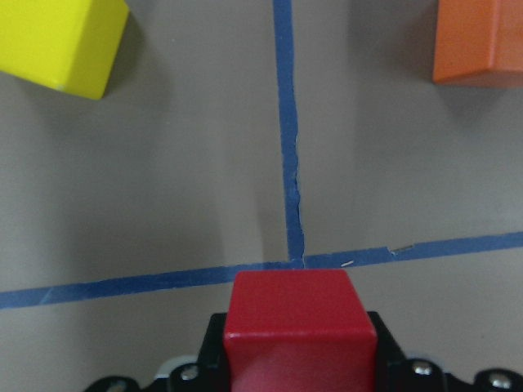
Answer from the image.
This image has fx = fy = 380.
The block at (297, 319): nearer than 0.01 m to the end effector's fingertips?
no
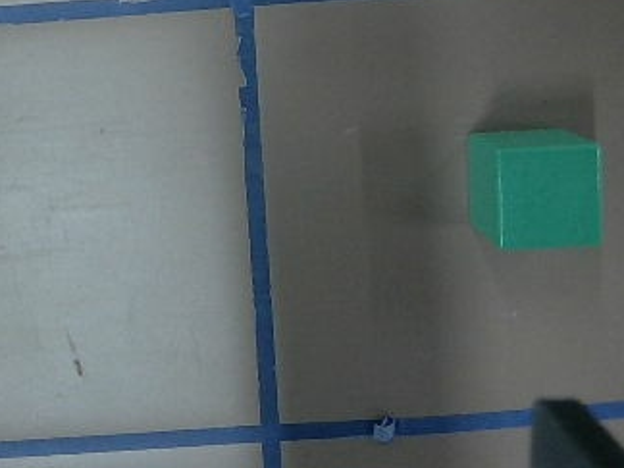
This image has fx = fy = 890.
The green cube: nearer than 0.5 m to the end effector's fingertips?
yes
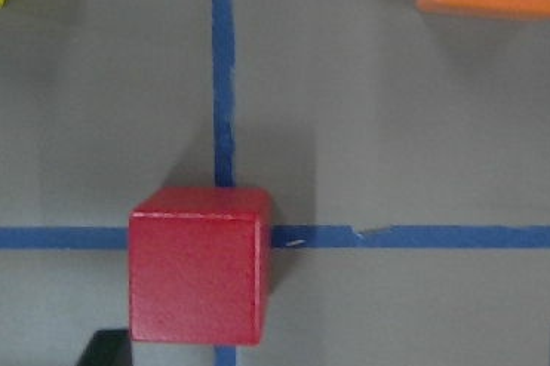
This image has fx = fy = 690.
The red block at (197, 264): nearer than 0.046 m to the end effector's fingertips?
no
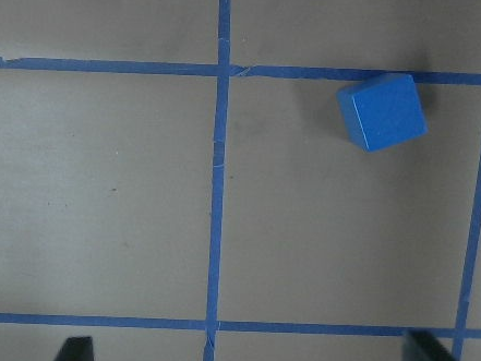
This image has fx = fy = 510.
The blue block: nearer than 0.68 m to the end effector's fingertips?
yes
